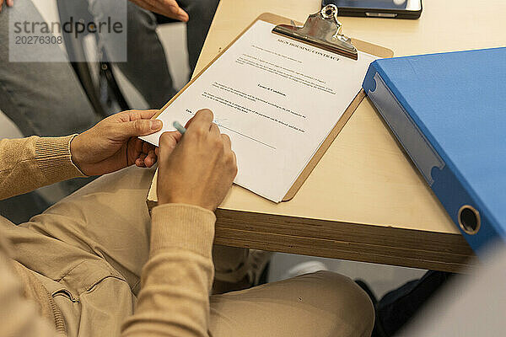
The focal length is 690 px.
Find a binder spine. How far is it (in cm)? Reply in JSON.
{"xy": [432, 164], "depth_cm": 74.4}
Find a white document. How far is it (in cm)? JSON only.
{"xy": [271, 104], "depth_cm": 83.4}
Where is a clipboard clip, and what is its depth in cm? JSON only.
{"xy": [321, 33], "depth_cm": 89.7}
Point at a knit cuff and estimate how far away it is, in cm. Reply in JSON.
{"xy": [182, 228], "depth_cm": 72.5}
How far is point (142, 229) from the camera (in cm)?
91.4
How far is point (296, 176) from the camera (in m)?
0.77
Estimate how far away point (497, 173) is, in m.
0.70
